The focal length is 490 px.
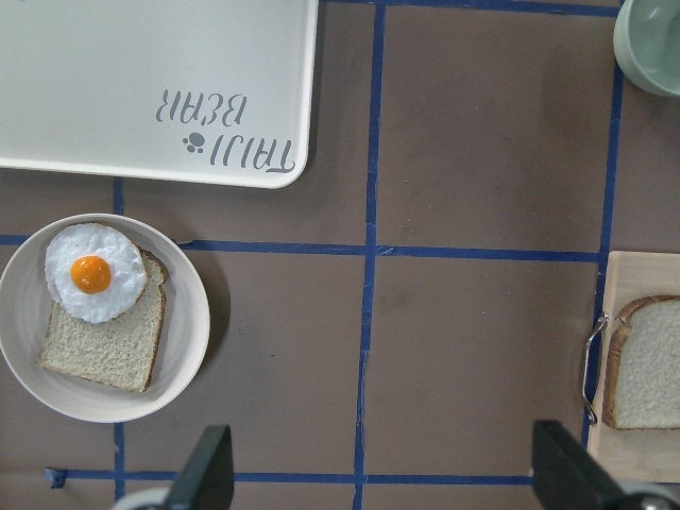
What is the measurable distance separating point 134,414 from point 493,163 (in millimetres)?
420

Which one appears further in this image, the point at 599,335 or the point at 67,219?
the point at 599,335

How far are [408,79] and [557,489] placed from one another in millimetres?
412

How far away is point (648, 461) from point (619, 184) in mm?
289

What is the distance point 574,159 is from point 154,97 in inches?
16.06

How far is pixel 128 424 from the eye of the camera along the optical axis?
49.6 cm

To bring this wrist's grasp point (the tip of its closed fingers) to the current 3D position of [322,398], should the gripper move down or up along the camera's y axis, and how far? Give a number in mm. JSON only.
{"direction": "down", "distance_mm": 88}

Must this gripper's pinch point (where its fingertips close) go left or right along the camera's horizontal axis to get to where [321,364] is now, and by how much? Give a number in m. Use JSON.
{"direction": "left", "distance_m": 0.033}

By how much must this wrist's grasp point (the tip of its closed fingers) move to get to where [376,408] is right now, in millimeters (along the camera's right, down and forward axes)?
(23, 99, 343)

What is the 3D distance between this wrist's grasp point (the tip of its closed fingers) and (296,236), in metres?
0.336

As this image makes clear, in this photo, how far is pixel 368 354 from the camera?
0.497 metres

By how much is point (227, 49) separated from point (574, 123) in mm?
339

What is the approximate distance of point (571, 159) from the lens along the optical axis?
19.05 inches

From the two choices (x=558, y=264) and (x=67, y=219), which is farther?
(x=558, y=264)

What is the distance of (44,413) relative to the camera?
0.493 meters

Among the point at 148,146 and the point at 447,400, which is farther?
the point at 447,400

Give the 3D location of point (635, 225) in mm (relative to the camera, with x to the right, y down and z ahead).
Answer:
(294, -29, 494)

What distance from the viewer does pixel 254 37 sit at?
0.461m

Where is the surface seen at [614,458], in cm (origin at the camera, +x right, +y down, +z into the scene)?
(28.2, 21.1, 50.9)

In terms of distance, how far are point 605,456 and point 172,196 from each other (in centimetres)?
51.0

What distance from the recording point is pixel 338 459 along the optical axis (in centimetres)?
50.7

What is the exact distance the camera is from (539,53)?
47.2 cm

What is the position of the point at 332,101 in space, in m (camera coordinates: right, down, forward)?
(-0.010, -0.146, 0.470)

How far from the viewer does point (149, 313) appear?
467 millimetres

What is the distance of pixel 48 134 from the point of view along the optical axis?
464 millimetres
